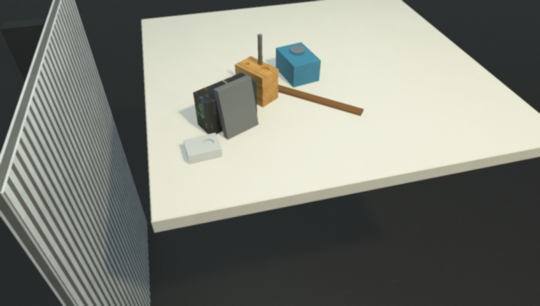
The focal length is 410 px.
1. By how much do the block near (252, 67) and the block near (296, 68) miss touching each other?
5.2 cm
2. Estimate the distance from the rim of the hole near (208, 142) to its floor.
0.4 cm
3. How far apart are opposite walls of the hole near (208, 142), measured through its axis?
2.0 cm
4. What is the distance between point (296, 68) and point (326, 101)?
9.8 cm
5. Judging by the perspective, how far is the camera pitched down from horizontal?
42 degrees
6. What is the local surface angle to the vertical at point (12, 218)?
0 degrees
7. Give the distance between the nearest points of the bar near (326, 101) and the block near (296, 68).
1.3 cm
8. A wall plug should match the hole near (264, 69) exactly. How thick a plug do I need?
1.9 cm
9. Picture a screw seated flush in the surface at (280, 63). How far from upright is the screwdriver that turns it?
90 degrees
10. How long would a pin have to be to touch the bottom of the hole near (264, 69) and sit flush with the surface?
0.3 cm
